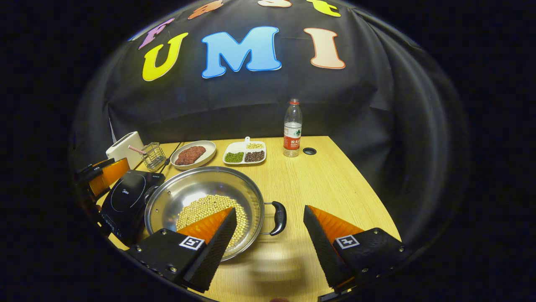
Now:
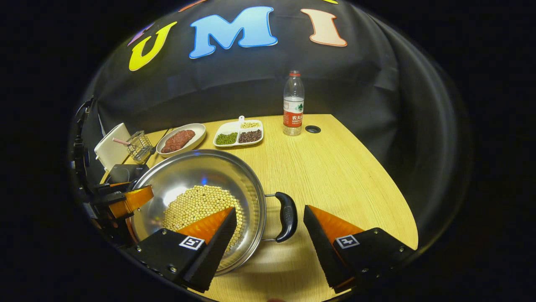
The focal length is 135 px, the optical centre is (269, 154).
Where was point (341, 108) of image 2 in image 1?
[338, 129]
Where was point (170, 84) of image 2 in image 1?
[183, 102]
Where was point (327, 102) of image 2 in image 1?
[325, 124]
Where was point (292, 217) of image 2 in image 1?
[283, 218]
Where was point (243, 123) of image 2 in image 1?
[248, 144]
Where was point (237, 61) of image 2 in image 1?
[245, 84]
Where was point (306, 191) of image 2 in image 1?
[298, 203]
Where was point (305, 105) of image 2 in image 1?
[303, 130]
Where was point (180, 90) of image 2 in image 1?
[193, 108]
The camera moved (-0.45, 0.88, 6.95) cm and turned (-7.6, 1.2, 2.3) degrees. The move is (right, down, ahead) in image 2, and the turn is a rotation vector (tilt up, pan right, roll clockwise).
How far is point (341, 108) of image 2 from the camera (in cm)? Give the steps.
Same point in image 1: (338, 129)
Lens distortion: too large to triangulate
Estimated depth ≈ 50.7 cm
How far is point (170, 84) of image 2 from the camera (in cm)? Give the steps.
Same point in image 1: (183, 102)
Lens distortion: too large to triangulate
Estimated depth ≈ 38.6 cm
